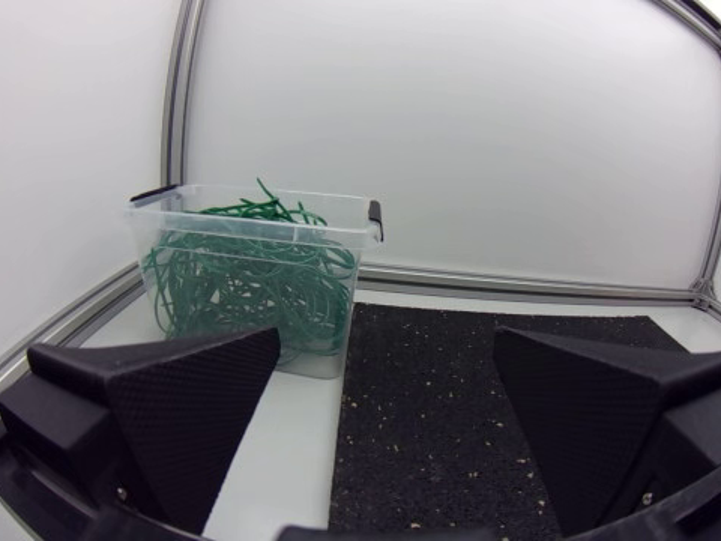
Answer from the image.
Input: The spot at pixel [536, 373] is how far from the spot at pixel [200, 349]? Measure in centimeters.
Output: 8.0cm
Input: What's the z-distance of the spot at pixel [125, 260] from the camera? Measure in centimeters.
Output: 47.9cm
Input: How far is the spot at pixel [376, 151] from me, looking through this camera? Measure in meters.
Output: 0.569m
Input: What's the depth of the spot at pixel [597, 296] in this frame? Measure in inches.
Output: 23.8in
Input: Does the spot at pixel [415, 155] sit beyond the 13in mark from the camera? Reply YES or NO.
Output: YES
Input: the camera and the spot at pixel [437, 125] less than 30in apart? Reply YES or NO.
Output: YES
